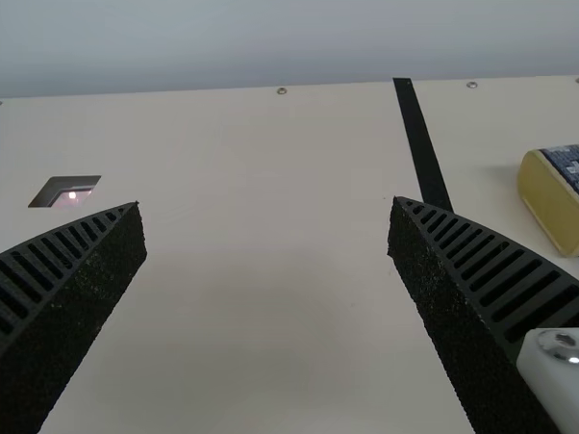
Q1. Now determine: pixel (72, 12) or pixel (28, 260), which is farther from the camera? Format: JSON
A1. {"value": "pixel (72, 12)"}

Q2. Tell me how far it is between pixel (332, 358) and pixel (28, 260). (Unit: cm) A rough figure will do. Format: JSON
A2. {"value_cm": 22}

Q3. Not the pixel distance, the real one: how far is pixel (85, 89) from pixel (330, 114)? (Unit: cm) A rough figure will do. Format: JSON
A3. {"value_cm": 41}

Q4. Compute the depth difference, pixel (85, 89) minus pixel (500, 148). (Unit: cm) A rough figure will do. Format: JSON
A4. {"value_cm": 21}

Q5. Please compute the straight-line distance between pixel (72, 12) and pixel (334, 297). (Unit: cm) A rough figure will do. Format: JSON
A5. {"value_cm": 55}

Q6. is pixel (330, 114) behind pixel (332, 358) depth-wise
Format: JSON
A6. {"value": true}

